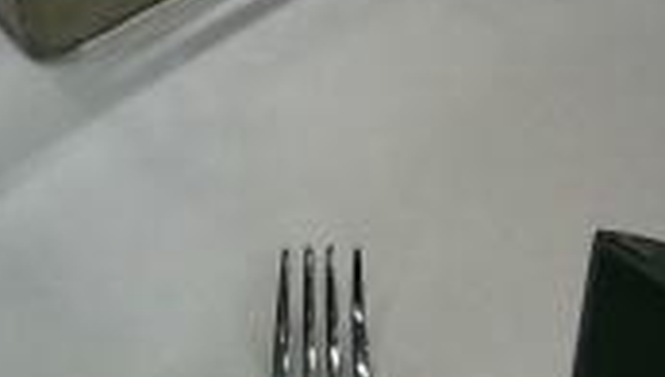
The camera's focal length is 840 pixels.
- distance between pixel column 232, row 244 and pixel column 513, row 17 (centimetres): 13
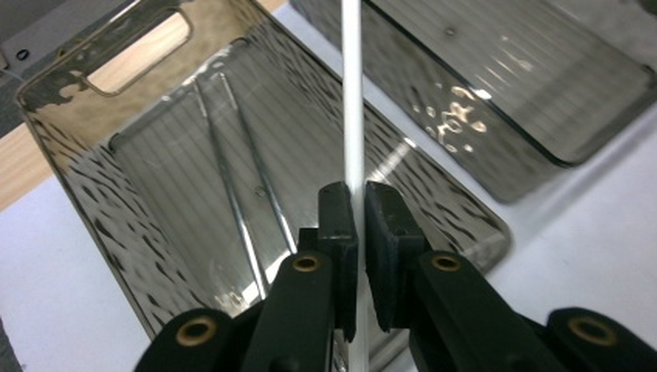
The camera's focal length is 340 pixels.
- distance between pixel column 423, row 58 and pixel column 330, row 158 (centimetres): 10
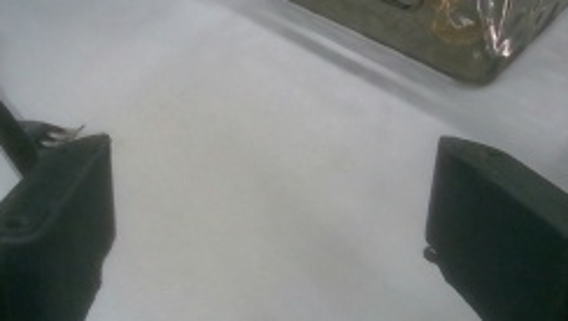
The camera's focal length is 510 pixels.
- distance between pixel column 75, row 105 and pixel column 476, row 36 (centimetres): 21
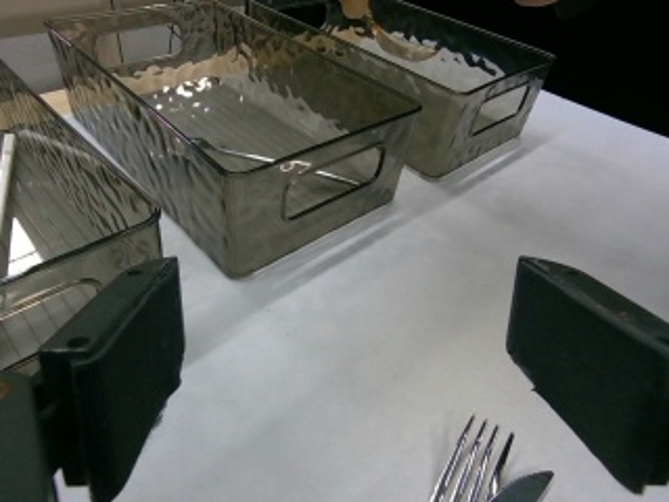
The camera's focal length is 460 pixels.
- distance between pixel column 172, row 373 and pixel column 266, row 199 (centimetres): 16
